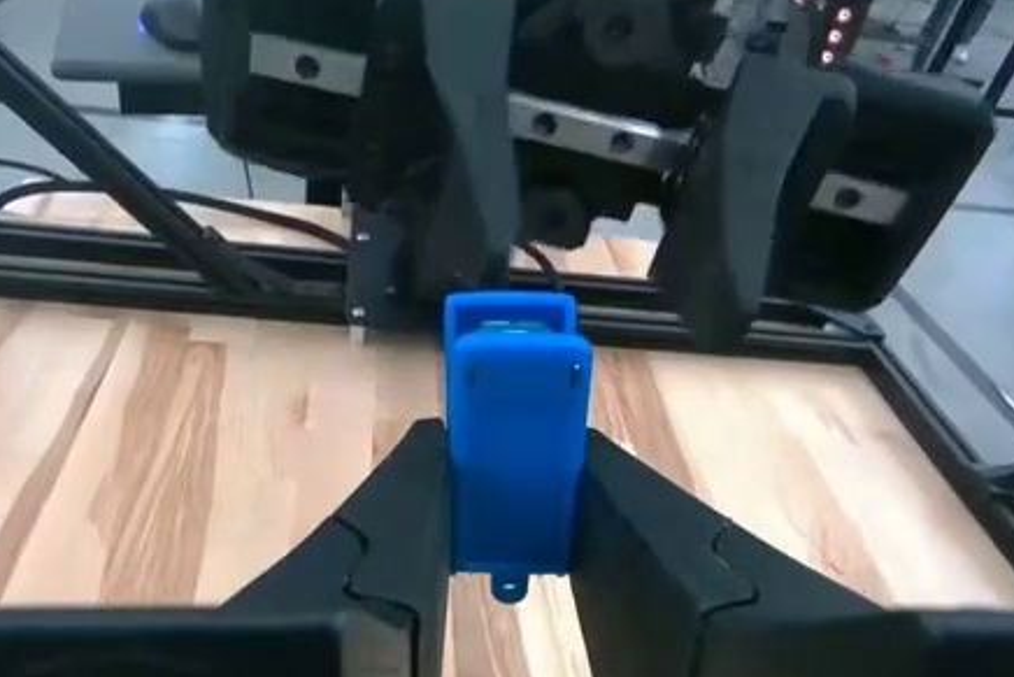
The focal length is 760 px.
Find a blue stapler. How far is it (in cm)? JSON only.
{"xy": [515, 438], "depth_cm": 9.2}
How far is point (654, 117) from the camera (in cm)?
19.0
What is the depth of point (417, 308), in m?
0.569
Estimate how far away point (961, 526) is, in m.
0.493
